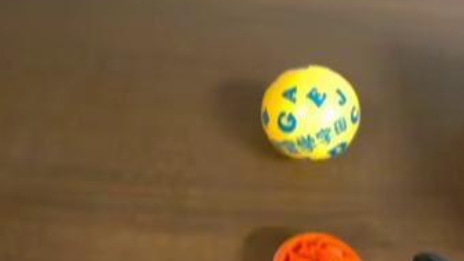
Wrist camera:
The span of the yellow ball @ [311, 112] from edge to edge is sixty-three millimetres.
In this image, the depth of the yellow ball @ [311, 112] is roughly two hundred seventy-eight millimetres.
